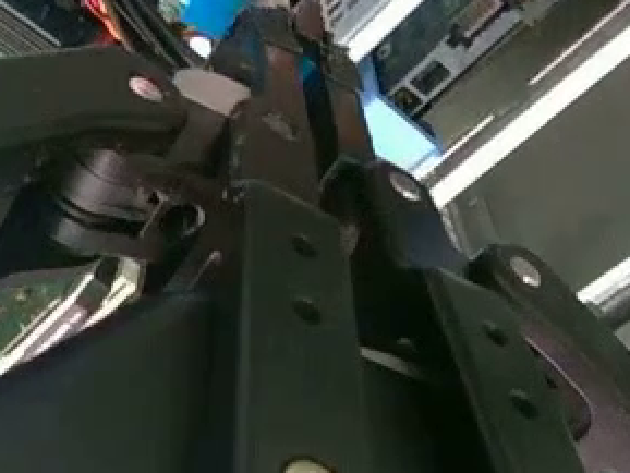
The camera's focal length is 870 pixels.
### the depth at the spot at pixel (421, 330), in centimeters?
roughly 10.0 centimeters

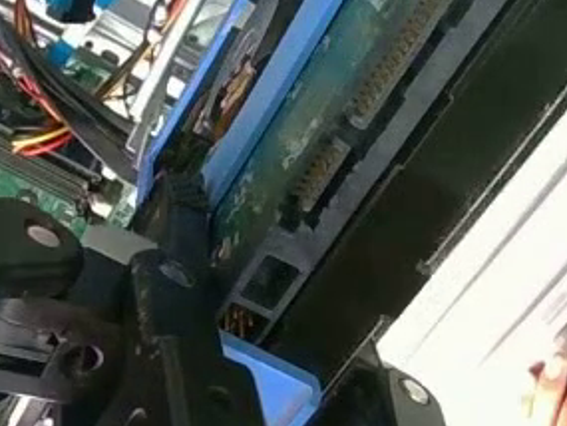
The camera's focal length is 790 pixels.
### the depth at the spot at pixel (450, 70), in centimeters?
roughly 10.8 centimeters

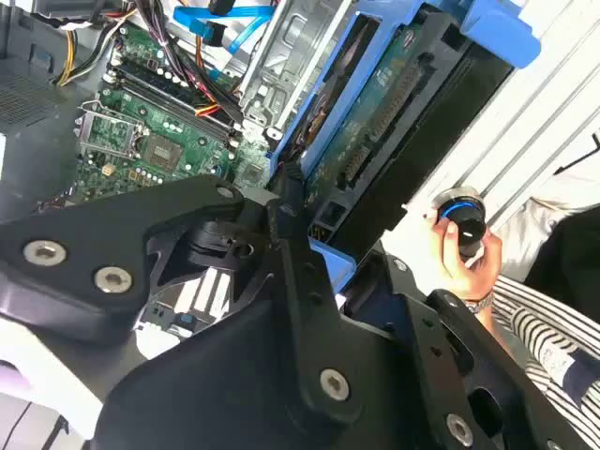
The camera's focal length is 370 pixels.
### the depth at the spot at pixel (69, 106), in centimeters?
roughly 38.9 centimeters

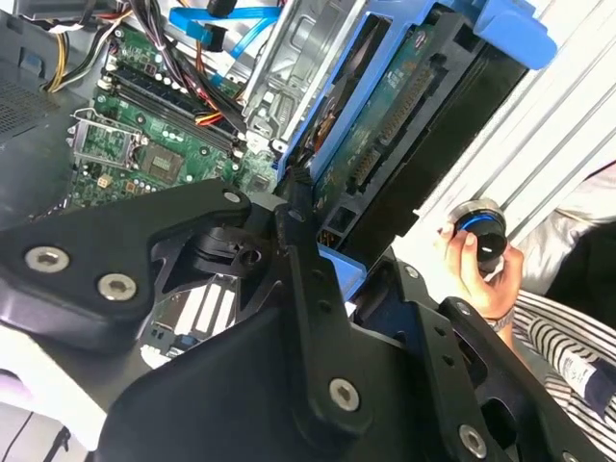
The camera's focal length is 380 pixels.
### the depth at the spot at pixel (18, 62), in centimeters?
roughly 39.6 centimeters

